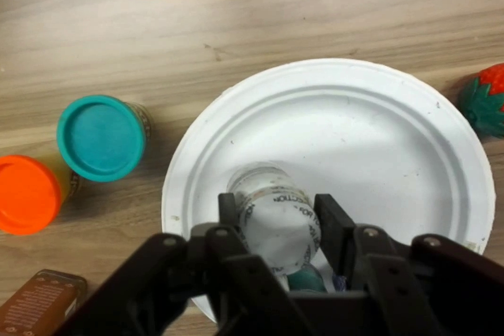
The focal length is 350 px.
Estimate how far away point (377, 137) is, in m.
0.24
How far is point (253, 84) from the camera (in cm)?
21.7
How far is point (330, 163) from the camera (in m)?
0.24
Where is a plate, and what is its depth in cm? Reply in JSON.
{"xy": [382, 156], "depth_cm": 23.9}
